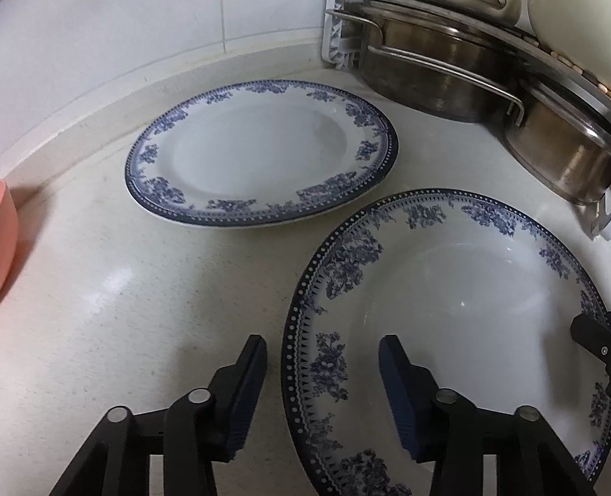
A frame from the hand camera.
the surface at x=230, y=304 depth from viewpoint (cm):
13
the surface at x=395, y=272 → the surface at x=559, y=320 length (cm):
12
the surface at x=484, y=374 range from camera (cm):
11
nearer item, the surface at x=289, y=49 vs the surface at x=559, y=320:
surface at x=559, y=320
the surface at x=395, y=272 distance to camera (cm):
15
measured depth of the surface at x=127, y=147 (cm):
23
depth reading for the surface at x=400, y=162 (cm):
21
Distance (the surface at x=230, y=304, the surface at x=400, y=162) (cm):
16
